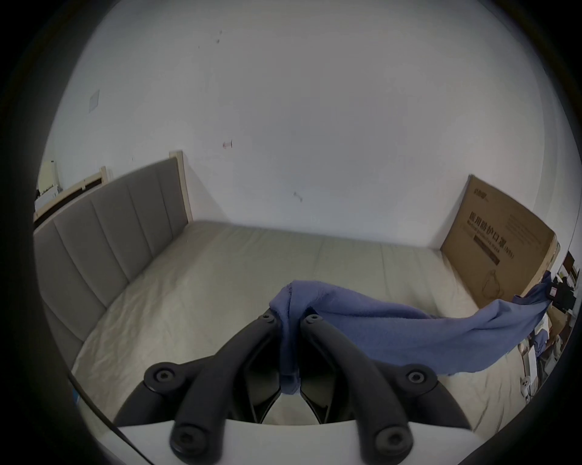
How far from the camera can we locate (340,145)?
2.031ft

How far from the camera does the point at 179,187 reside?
72.7 cm

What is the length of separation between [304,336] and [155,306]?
0.552 m

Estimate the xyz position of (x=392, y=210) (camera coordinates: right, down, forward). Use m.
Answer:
(0.486, -0.108, 0.737)

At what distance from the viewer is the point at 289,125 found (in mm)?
600

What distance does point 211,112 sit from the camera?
0.580 metres

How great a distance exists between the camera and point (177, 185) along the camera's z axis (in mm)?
708

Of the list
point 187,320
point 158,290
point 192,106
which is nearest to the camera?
point 187,320

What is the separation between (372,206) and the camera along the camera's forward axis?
2.427ft

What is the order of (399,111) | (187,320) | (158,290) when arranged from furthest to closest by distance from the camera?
(399,111) > (158,290) > (187,320)

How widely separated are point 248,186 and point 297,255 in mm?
385

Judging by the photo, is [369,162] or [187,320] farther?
[369,162]

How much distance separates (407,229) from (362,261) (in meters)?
0.362

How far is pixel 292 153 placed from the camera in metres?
0.661

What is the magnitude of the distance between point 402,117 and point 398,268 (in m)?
0.644

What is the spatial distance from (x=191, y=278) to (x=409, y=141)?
1.016m

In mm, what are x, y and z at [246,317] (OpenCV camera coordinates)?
(-122, 228, 419)

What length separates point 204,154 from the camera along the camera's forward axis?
0.686 meters

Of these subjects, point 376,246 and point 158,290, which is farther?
point 376,246

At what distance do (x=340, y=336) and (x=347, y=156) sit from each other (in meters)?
0.707

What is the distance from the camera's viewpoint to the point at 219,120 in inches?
23.67

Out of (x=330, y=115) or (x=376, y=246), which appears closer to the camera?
(x=330, y=115)

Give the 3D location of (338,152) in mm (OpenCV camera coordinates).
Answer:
(190, -329, 637)
